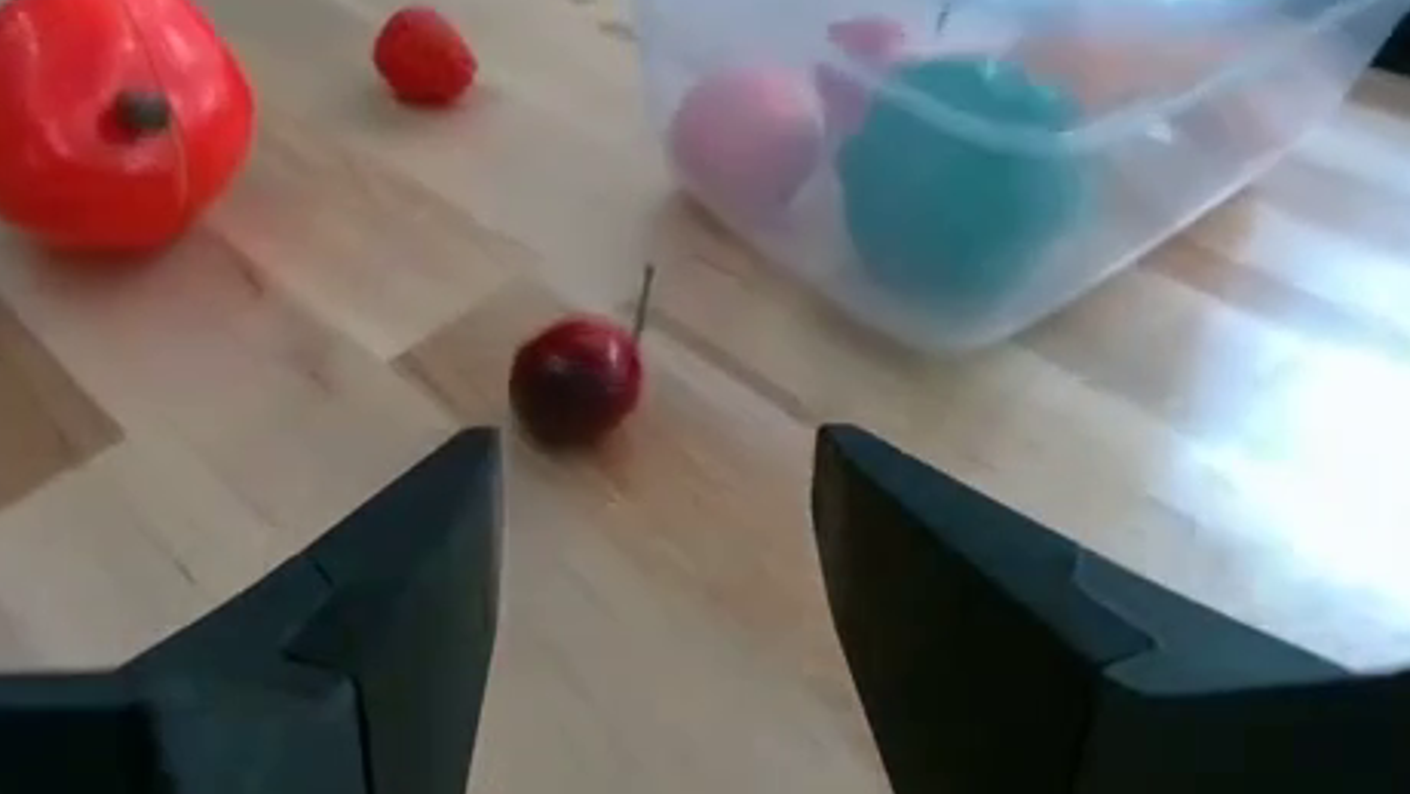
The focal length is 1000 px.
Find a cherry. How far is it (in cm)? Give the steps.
Pixel: (574, 369)
Edge pixels: (568, 318), (626, 416)
Span in the image = √((626 - 568)² + (416 - 318)²) = 114 px
Physical span ≈ 2.0 cm
Distance = focal length · physical span / span in the image = 1000 · 2.0 / 114 = 17.5 cm
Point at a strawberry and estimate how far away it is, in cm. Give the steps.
Pixel: (424, 62)
Edge pixels: (387, 24), (459, 95)
Span in the image = √((459 - 387)² + (95 - 24)²) = 101 px
Physical span ≈ 2.6 cm
Distance = focal length · physical span / span in the image = 1000 · 2.6 / 101 = 25.7 cm
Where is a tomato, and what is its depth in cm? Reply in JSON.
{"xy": [99, 96], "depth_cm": 18.9}
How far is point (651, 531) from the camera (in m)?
0.166
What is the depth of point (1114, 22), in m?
0.124
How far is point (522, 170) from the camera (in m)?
0.246
